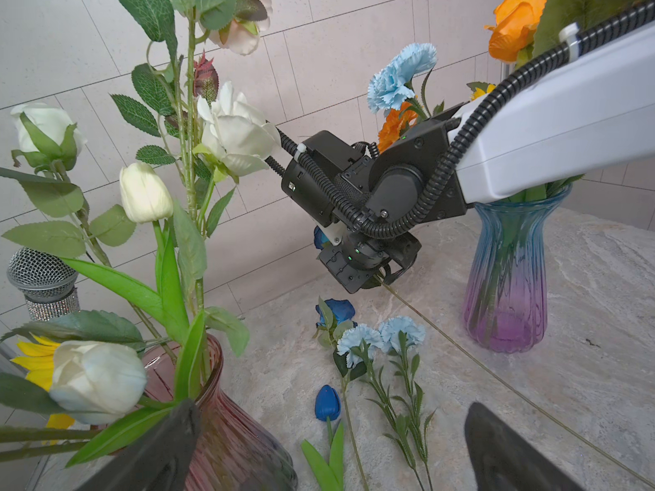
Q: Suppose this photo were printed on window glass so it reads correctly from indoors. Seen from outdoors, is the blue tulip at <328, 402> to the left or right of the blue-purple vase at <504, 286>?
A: right
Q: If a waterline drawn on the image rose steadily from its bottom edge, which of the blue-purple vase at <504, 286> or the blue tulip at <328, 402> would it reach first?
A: the blue tulip
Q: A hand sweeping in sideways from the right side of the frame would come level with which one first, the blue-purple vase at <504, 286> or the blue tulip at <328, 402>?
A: the blue-purple vase
